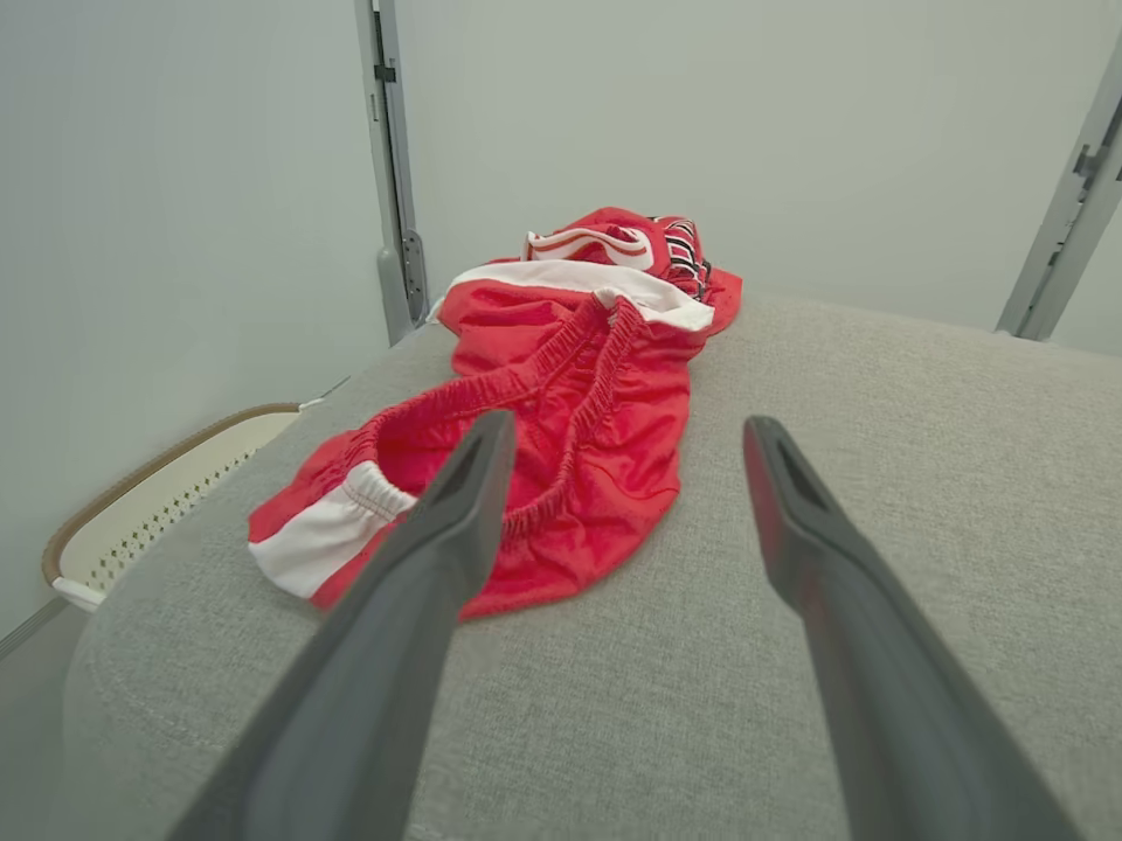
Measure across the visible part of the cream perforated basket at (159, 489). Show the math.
True size ≈ 26.8 cm
Opposite edges: (55, 589), (243, 411)
Size in pixels = √((243 − 55)² + (589 − 411)²) = 259 px
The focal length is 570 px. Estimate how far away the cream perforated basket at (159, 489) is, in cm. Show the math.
Depth = focal length × true size / size in pixels = 570 × 26.8 / 259 = 59.0 cm
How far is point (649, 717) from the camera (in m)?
0.206
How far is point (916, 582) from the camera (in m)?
0.250
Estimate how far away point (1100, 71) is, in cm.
66.3
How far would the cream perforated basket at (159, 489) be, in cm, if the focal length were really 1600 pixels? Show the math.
Depth = focal length × true size / size in pixels = 1600 × 26.8 / 259 = 165.6 cm
